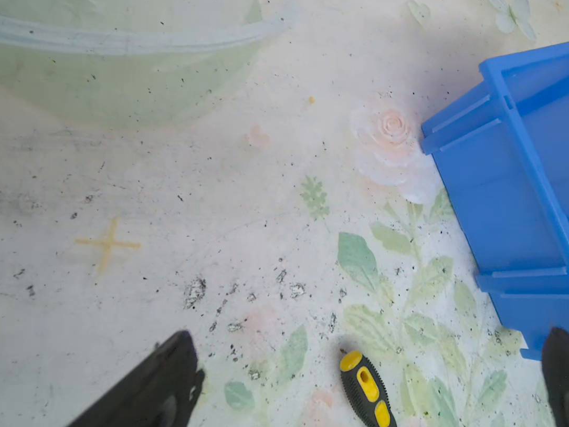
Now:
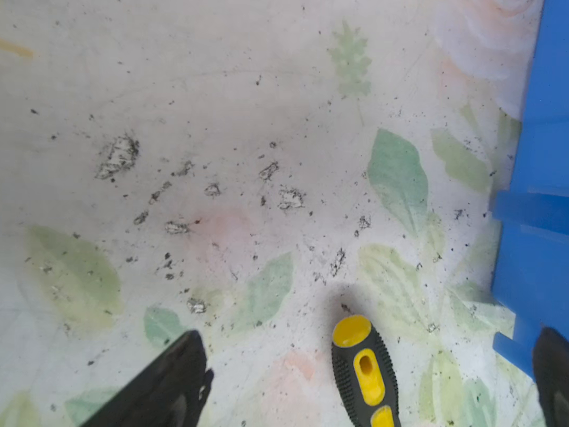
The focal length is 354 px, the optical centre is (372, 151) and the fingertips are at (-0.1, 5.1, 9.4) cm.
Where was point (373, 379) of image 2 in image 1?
[370, 384]
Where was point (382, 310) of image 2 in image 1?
[366, 346]
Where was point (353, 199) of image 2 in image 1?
[333, 280]
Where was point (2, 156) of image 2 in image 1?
[130, 310]
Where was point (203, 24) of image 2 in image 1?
[230, 201]
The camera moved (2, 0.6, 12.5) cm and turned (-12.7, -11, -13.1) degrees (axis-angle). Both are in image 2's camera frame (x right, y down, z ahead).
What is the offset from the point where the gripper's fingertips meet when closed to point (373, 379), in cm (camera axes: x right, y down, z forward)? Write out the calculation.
Match in image 1: (370, 384)
Lens distortion: small, but non-square pixels can throw off triangulation
Estimated depth: about 15.1 cm
Right of the camera: about 0.0 cm
Down from the camera: about 9.1 cm
Offset = (right, down, depth) - fingertips = (0.0, 9.1, 15.1) - (-0.1, 5.1, 9.4) = (0.1, 4.0, 5.7) cm
Would closing now pinch that exact spot? no
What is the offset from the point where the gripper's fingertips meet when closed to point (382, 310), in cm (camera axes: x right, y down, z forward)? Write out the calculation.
Match in image 1: (366, 346)
Lens distortion: small, but non-square pixels can throw off triangulation
Estimated depth: about 17.8 cm
Right of the camera: about 0.5 cm
Down from the camera: about 7.5 cm
Offset = (right, down, depth) - fingertips = (0.5, 7.5, 17.8) - (-0.1, 5.1, 9.4) = (0.6, 2.4, 8.4) cm
Would closing now pinch that exact spot? no
